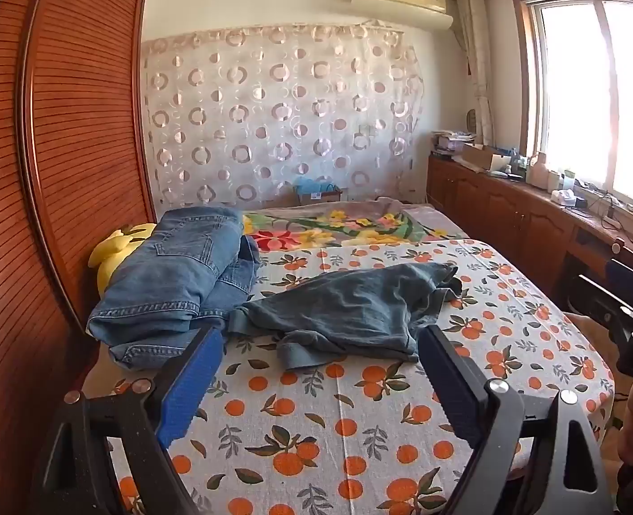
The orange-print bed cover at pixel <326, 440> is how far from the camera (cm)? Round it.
approx. 22 cm
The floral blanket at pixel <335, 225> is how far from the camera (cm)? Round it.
approx. 131 cm
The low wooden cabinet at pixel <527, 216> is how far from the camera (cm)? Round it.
approx. 124 cm
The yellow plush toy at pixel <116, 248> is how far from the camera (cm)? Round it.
approx. 64 cm
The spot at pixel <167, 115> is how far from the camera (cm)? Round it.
approx. 172 cm
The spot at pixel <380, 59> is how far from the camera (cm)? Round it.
approx. 175 cm
